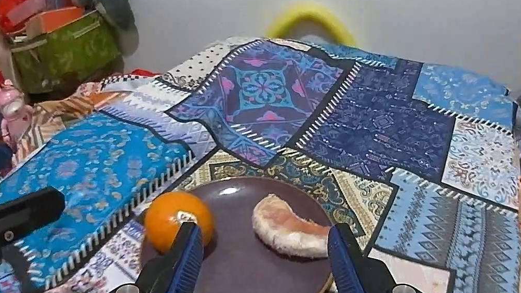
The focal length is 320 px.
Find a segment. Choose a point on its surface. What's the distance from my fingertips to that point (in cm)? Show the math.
Where the fingertips would meet: at (265, 242), depth ≈ 12.9 cm
Segment: at (290, 231), depth ≈ 29.5 cm
Forward = object depth - fingertip depth = 29.5 - 12.9 = 16.6 cm
Right of the fingertips ≈ 2.5 cm
Down from the fingertips ≈ 3.6 cm
Straight-line distance = √(forward² + right² + down²) = √(16.6² + 2.5² + 3.6²) = 17.2 cm
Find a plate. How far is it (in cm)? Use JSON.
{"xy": [241, 277], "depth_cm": 28.8}
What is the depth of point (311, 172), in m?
0.42
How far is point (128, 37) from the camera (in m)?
1.54
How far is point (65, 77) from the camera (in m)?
1.01
